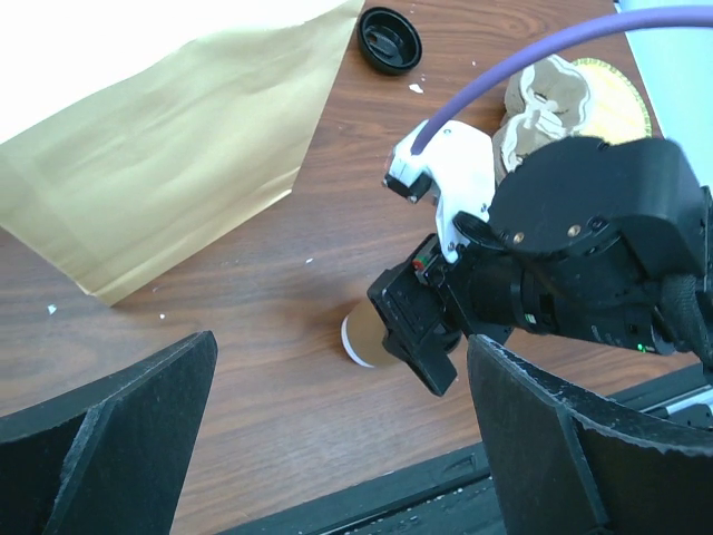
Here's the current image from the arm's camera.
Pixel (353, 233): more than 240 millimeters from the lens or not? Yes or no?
Yes

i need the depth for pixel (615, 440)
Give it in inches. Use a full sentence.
Pixel (615, 440) has a depth from the camera of 2.6 inches.

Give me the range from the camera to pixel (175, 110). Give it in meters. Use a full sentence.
In this image, the depth of pixel (175, 110) is roughly 0.201 meters.

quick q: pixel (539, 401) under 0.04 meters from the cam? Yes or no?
No

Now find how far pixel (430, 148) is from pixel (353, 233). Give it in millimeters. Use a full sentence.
The actual distance between pixel (353, 233) and pixel (430, 148) is close to 246 millimeters.

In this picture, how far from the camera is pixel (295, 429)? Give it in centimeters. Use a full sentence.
Pixel (295, 429) sits 41.5 centimeters from the camera.

